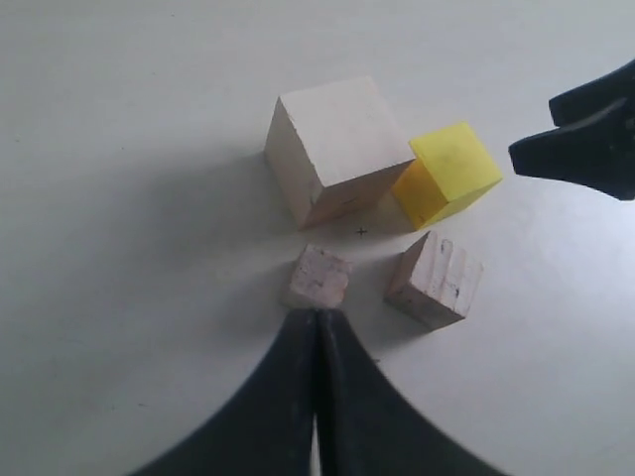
**Question:** Moving the base cube at (x=433, y=287) toward the smallest cube at (x=318, y=285): is that a move to the left or to the right in this view?
**Answer:** Left.

**Question:** For a robot that picked up the smallest cube at (x=318, y=285), which way would it carry it to reach the yellow cube at (x=452, y=171), left or right in the frame?
**Answer:** Right.

**Question:** Picture-wise, does getting the yellow cube at (x=452, y=171) to the smallest cube at (x=318, y=285) require moving it down or up?
**Answer:** Down.

**Question:** To land on the yellow cube at (x=452, y=171), should the base cube at (x=433, y=287) move up or down on screen?
**Answer:** Up.

**Question:** Is the base cube at (x=433, y=287) narrow enough for gripper fingers that max out at 4.6 centimeters? Answer yes or no.
**Answer:** No.

